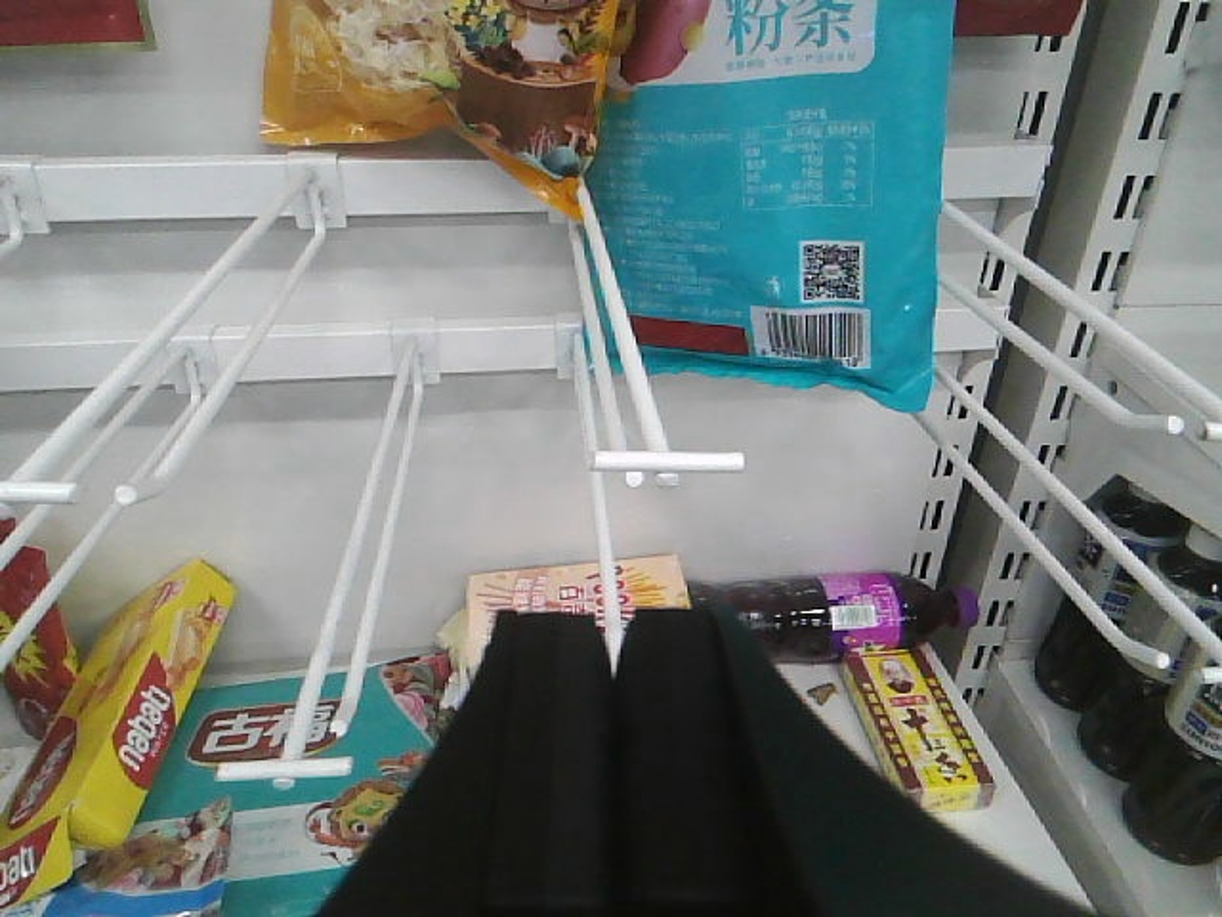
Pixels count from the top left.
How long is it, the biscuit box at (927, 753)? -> It comes to about 12 centimeters.
